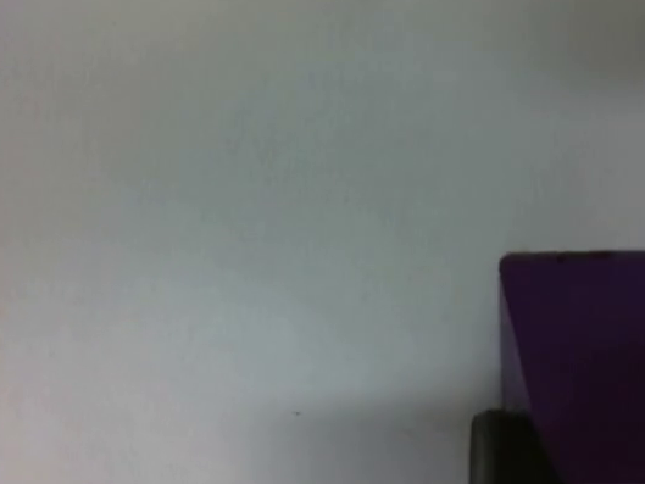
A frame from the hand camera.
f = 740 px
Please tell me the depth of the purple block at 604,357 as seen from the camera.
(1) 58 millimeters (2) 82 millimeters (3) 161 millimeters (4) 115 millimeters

4

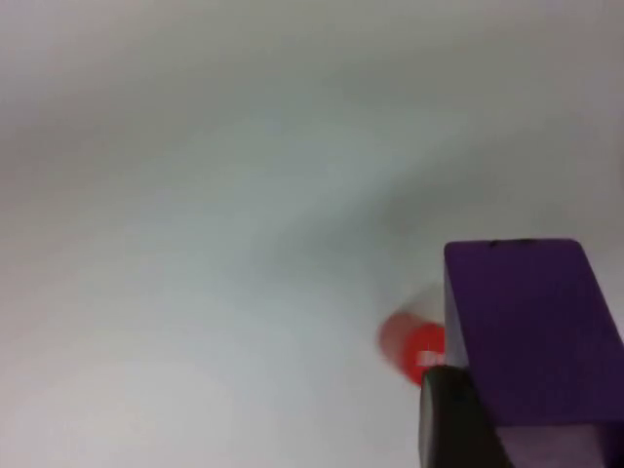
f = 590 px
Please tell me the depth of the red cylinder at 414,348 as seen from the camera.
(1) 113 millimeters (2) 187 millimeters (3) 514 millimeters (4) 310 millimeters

4

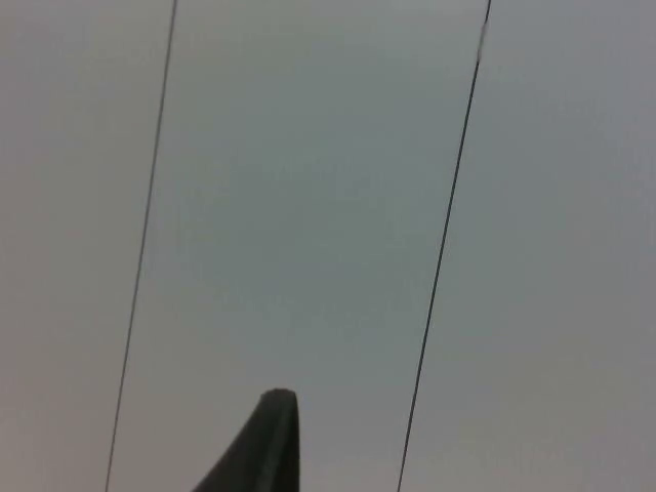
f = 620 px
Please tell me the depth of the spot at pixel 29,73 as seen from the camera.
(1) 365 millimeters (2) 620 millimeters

2

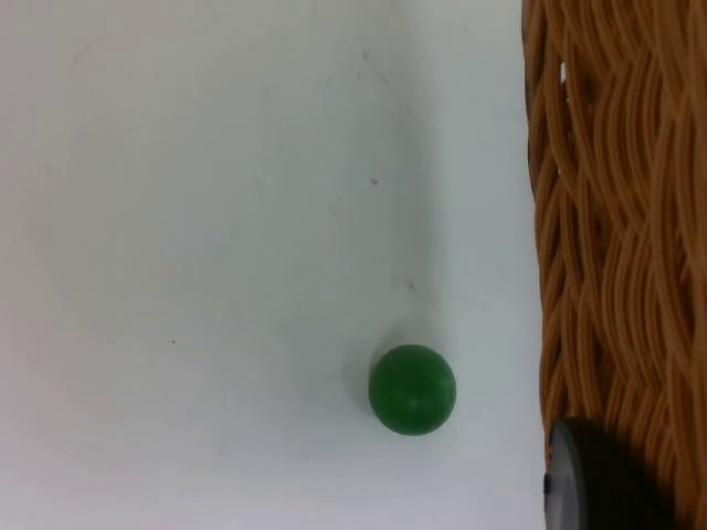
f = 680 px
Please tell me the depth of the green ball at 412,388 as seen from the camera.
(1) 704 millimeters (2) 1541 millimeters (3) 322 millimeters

3

